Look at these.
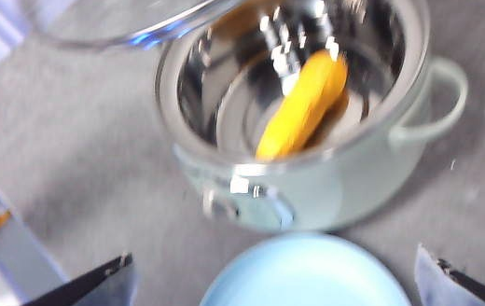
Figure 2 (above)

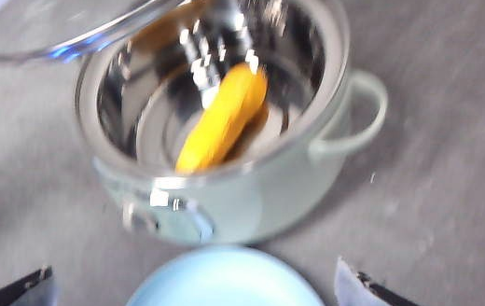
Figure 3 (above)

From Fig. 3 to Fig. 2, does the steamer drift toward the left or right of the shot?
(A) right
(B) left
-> (A) right
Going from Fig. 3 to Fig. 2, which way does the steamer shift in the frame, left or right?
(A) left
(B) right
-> (B) right
